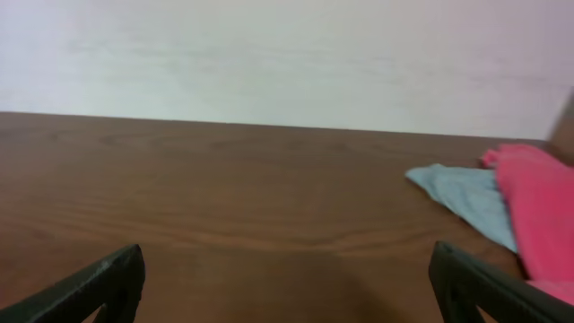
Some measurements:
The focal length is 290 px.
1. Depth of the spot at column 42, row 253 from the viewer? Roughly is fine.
0.30m.
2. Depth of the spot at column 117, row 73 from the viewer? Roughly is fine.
0.59m.
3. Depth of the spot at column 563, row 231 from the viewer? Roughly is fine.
0.34m.
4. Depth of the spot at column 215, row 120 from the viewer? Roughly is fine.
0.62m.
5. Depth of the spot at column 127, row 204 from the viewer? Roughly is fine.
0.38m.
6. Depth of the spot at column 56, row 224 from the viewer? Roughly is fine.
0.34m.
